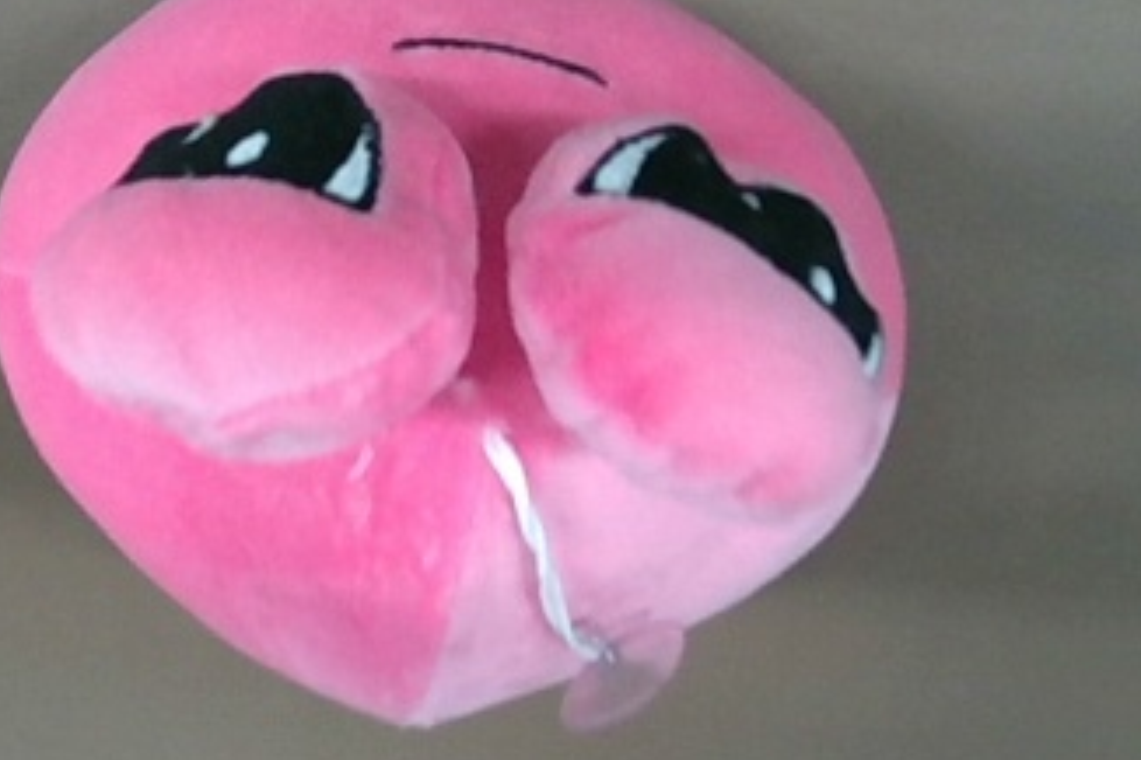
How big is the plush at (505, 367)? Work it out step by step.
Physical span ~ 16.1 cm
Edges: (149, 11), (738, 600)
Span in pixels = sqrt((738 - 149)**2 + (600 - 11)**2) = 833 px
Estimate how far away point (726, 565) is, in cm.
24.3
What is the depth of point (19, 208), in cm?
25.6
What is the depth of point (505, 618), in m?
0.227
